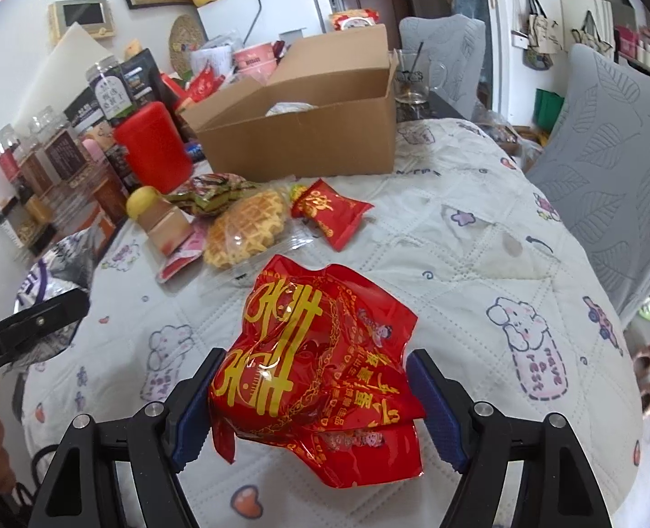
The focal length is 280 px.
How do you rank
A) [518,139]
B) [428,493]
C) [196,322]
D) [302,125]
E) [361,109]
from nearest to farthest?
[428,493], [196,322], [361,109], [302,125], [518,139]

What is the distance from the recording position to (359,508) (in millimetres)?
103

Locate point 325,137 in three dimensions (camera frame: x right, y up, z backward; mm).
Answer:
(1, 131, -270)

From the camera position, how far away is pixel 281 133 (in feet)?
0.898

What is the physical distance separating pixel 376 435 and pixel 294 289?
61mm

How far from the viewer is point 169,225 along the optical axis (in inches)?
10.10

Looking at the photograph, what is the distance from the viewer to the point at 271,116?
0.846ft

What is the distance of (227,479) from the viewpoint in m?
0.123

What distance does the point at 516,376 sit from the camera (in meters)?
0.121

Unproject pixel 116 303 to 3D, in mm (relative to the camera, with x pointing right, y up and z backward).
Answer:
(-236, -42, -251)

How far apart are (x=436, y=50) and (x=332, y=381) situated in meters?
0.847

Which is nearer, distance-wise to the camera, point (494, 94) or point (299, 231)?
point (299, 231)

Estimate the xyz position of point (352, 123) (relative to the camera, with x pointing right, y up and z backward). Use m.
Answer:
(0.028, 0.140, -0.252)

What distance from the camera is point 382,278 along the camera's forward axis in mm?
199

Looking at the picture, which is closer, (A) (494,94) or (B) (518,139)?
(B) (518,139)

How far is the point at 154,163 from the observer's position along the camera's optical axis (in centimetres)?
36.6

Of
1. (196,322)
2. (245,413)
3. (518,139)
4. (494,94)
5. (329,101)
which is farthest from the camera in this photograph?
(494,94)

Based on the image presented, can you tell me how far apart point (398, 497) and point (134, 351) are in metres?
0.238

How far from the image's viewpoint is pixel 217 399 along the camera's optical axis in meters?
0.079

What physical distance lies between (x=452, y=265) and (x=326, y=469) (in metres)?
0.167

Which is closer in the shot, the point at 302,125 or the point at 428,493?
the point at 428,493

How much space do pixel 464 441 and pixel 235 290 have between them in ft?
0.662

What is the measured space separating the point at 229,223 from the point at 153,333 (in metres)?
0.124
